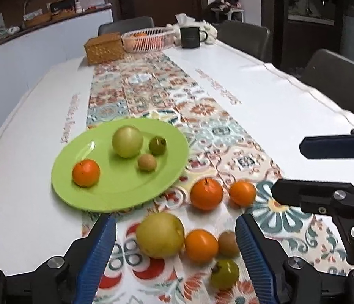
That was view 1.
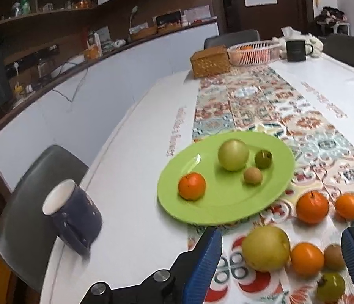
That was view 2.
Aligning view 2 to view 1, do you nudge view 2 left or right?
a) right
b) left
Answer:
b) left
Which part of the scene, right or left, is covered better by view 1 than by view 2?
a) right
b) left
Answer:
a) right
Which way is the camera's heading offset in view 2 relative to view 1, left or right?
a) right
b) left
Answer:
b) left
